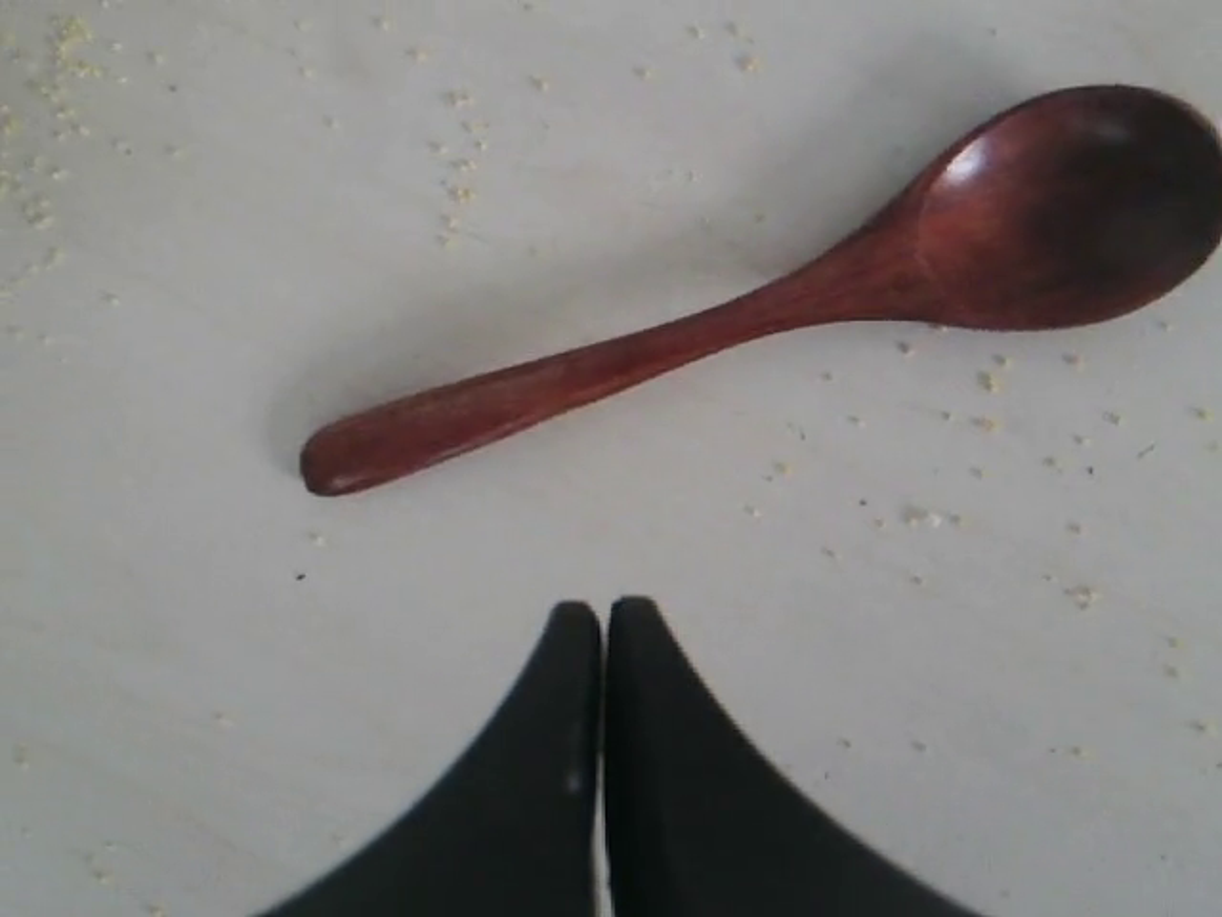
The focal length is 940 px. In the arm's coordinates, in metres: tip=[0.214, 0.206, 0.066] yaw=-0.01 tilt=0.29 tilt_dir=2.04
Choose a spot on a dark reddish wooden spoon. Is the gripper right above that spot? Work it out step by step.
Dark reddish wooden spoon: pixel (1075, 205)
Going straight down, the gripper lands at: (645, 538)
Gap right in the picture ≈ 0.074 m
Gap up in the picture ≈ 0.067 m
Picture right, in the arm's axes = (cos(yaw), sin(yaw)) = (cos(-0.01), sin(-0.01)) = (1.000, -0.010)
Picture up, in the arm's axes = (-sin(yaw), cos(yaw)) = (0.010, 1.000)
Move = gap right * picture right + gap up * picture up = 0.074 * (1.000, -0.010) + 0.067 * (0.010, 1.000) = (0.075, 0.066) m
Target = tip + move = (0.214, 0.206) + (0.075, 0.066) = (0.289, 0.272) m
Distance to move = sqrt(0.075^2 + 0.066^2) = 0.100 m
Lined up (within 0.02 m)? 0.100 >= 0.02, so no
